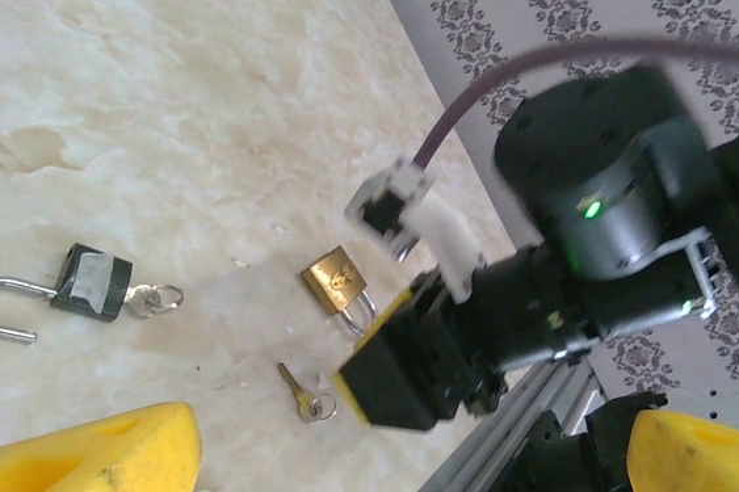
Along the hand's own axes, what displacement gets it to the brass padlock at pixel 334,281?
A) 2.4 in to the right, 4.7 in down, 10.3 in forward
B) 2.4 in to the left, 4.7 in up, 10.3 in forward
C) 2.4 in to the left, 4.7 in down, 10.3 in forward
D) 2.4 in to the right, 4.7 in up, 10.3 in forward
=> C) 2.4 in to the left, 4.7 in down, 10.3 in forward
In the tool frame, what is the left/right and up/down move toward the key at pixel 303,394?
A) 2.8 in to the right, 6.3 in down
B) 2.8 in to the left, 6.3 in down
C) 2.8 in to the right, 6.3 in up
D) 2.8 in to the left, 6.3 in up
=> B) 2.8 in to the left, 6.3 in down
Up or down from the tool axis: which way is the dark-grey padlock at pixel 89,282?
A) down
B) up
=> A) down
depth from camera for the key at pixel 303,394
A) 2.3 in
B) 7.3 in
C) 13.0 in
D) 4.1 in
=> C) 13.0 in
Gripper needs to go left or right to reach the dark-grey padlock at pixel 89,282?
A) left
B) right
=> A) left
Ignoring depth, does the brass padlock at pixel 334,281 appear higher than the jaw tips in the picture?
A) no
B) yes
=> B) yes
